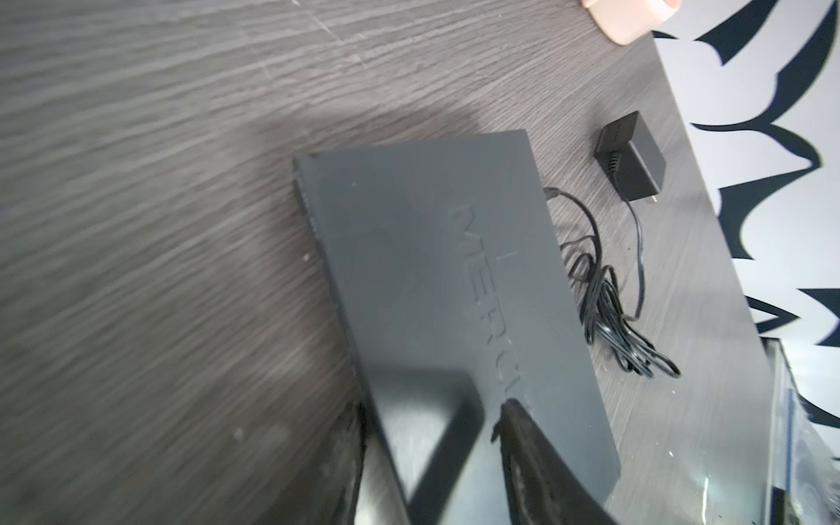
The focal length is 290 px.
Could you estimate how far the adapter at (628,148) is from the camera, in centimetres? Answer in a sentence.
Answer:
Along the camera's viewing axis, the adapter at (628,148) is 20.2cm out.
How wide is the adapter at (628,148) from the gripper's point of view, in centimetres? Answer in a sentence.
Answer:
The physical width of the adapter at (628,148) comes out to 4.1cm.
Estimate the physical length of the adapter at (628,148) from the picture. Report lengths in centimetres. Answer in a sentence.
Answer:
The maximum extent of the adapter at (628,148) is roughly 5.9cm.
